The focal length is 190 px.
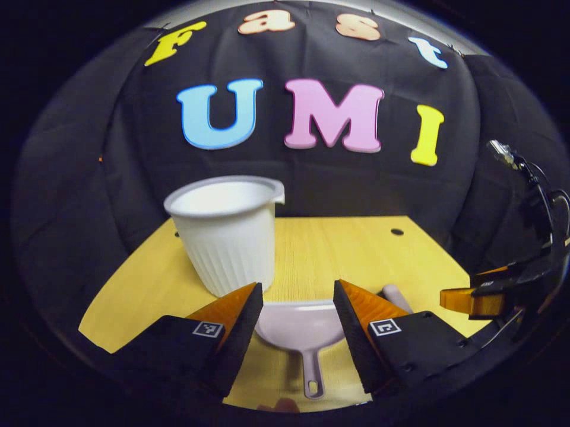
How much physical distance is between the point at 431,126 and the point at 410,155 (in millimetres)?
173

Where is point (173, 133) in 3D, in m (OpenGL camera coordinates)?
(-0.402, 0.326, -0.536)

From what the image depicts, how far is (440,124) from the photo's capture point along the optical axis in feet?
1.52

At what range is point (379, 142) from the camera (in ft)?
1.78

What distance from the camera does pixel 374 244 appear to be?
54.1 cm

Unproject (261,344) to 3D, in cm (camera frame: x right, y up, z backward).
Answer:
(-4.7, -27.2, -26.7)

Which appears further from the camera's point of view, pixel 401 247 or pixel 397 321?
pixel 401 247

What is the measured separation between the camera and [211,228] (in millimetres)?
248

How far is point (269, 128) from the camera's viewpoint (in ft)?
1.78

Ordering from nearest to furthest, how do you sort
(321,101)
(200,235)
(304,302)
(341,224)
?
(200,235) → (304,302) → (321,101) → (341,224)

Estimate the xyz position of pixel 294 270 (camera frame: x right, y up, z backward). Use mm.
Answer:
(22, -163, -460)

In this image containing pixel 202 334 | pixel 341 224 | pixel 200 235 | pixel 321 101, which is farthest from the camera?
pixel 341 224

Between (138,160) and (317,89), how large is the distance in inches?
29.22

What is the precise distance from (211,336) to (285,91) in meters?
0.64

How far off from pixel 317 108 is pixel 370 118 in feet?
0.58

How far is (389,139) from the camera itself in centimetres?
53.3

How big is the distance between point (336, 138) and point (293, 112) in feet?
0.54

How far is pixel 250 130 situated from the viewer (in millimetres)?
541

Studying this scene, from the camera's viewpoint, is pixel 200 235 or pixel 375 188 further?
pixel 375 188

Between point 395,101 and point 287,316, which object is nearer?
point 287,316

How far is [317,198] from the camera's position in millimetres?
671

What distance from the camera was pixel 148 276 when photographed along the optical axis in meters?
0.41

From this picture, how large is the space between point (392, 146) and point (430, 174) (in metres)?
0.23
